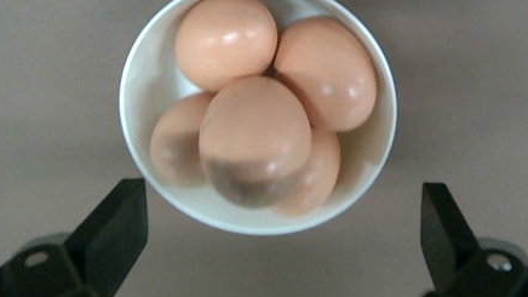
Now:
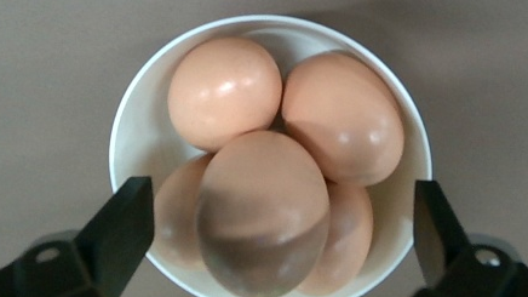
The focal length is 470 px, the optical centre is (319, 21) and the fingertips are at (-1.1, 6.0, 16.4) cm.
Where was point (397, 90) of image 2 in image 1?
[376, 55]
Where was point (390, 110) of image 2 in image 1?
[367, 71]
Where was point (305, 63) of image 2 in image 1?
[300, 23]
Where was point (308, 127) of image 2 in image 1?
[298, 78]
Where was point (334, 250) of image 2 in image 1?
[307, 180]
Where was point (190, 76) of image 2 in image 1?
[198, 24]
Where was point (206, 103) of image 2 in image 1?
[211, 48]
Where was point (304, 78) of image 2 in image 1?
[298, 36]
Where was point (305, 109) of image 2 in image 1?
[296, 62]
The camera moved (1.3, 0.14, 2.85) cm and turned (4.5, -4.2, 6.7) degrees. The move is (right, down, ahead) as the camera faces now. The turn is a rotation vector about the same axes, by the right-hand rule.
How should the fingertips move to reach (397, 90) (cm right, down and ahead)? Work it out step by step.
Match in image 1: (376, 55)
Lens distortion: small
With the camera's turn undone = (376, 55) rotated by (-4.5, 4.2, -6.7) degrees = (418, 84)
Disparity in x = 418 − 397 = 21 px
Pixels from centre = 418 − 319 = 99 px
Depth = (focal length × move right − pixels from centre × move ahead) / disparity = (470 × 1.3 − 99 × 2.85) / 21 = (611 − 282.15) / 21 = 328.85 / 21 = 15.7 cm
Right of the camera = (x − centre x) × depth / focal length = (397 − 319) × 15.7 / 470 = 2.6 cm
Down from the camera = (y − centre y) × depth / focal length = (90 − 21) × 15.7 / 470 = 2.3 cm
From the fingertips = (right, down, depth) − fingertips = (2.6, 2.3, 15.7) − (-1.1, 6.0, 16.4) = (3.7, -3.7, -0.7) cm
Would the fingertips close on that exact spot? no
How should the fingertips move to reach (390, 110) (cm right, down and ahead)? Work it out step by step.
Match in image 1: (367, 71)
Lens distortion: small
With the camera's turn undone = (367, 71) rotated by (-4.5, 4.2, -6.7) degrees = (411, 101)
Disparity in x = 411 − 390 = 21 px
Pixels from centre = 411 − 319 = 92 px
Depth = (focal length × move right − pixels from centre × move ahead) / disparity = (470 × 1.3 − 92 × 2.85) / 21 = (611 − 262.2) / 21 = 348.8 / 21 = 16.6 cm
Right of the camera = (x − centre x) × depth / focal length = (390 − 319) × 16.6 / 470 = 2.5 cm
Down from the camera = (y − centre y) × depth / focal length = (110 − 21) × 16.6 / 470 = 3.1 cm
From the fingertips = (right, down, depth) − fingertips = (2.5, 3.1, 16.6) − (-1.1, 6.0, 16.4) = (3.6, -2.9, 0.2) cm
Would the fingertips close on that exact spot? no
